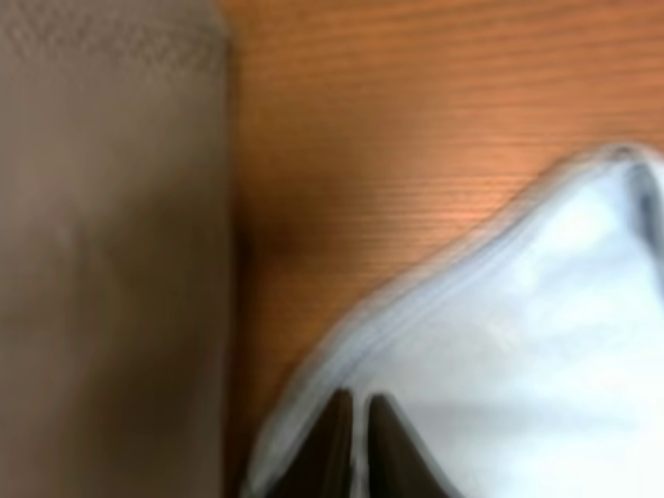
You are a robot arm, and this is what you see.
[INFO] point (378, 328) distance from viewpoint: 15 cm
[INFO] farther object (point (655, 419) | point (109, 267)): point (655, 419)
[INFO] measured distance point (317, 314) to point (468, 428): 6 cm
[INFO] point (435, 154) z-depth: 15 cm
